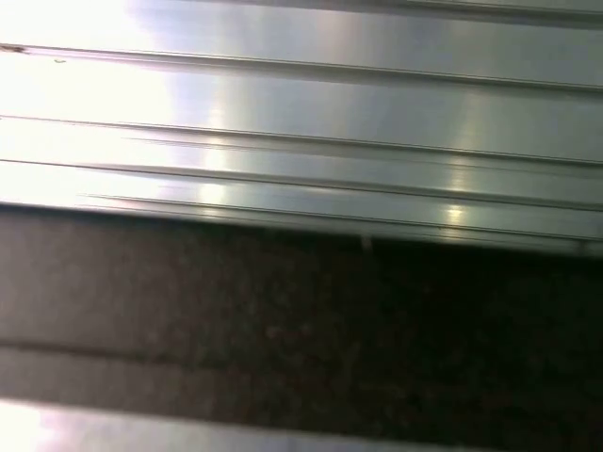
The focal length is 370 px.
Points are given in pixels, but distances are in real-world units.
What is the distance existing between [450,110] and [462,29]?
43 millimetres

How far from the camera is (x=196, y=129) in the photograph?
20.7 cm

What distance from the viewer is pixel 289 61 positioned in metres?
0.199

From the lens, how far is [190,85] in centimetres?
20.3

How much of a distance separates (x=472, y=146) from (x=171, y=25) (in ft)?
0.576

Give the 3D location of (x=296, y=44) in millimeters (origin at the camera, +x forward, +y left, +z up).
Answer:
(198, 3, 100)

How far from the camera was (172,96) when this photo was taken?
204 millimetres

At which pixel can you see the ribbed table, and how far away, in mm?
[301, 104], 201 mm

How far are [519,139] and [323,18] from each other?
0.405 feet

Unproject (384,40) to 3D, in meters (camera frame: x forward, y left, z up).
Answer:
(0.197, -0.044, 0.101)

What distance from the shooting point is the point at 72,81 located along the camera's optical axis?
0.207 metres

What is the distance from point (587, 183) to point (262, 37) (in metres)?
0.192

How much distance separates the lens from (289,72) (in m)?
0.200

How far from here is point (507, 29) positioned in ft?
0.636

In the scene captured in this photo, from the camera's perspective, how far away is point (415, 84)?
19.8 centimetres
